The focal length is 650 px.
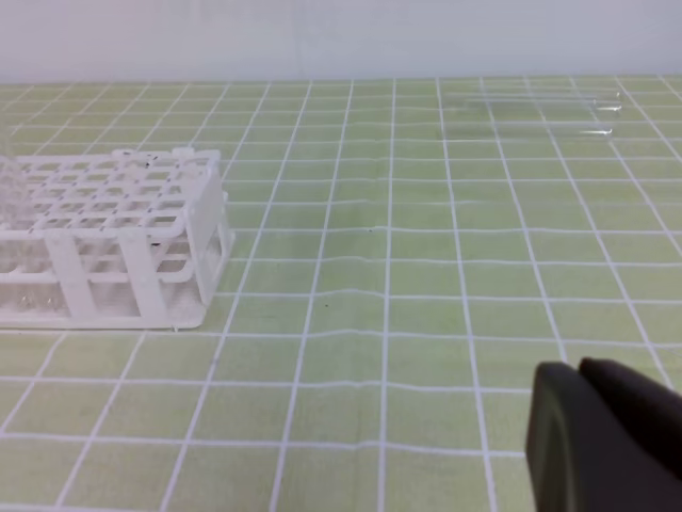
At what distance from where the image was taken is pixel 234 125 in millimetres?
641

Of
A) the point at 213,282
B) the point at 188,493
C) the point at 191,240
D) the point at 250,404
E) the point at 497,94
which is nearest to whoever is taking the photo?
the point at 188,493

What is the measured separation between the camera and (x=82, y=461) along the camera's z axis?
304mm

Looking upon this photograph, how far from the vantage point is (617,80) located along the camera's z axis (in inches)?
27.23

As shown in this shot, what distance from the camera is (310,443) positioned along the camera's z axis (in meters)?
0.305

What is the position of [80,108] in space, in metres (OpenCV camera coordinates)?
(-0.266, -0.178, 0.698)

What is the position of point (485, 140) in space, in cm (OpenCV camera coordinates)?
(14.0, -12.1, 58.3)

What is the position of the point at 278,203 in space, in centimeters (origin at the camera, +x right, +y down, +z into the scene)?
(-3.9, -5.6, 50.3)

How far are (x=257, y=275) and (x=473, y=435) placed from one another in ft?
0.592

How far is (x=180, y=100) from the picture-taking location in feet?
2.324

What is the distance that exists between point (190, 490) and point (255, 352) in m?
0.091

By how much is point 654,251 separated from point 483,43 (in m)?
0.381

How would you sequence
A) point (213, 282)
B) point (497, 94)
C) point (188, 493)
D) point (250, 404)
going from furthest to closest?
point (497, 94) > point (213, 282) > point (250, 404) > point (188, 493)

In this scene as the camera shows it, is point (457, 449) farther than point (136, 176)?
No

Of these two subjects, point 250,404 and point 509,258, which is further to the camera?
point 509,258

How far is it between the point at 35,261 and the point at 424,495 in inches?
9.65

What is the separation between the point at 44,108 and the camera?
70.2 centimetres

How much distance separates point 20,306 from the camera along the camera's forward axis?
39.1cm

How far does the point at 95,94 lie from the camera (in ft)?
2.405

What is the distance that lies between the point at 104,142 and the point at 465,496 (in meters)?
0.488

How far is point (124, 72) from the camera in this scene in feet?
2.512

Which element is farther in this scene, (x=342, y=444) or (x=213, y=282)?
(x=213, y=282)

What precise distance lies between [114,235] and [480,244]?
0.236m
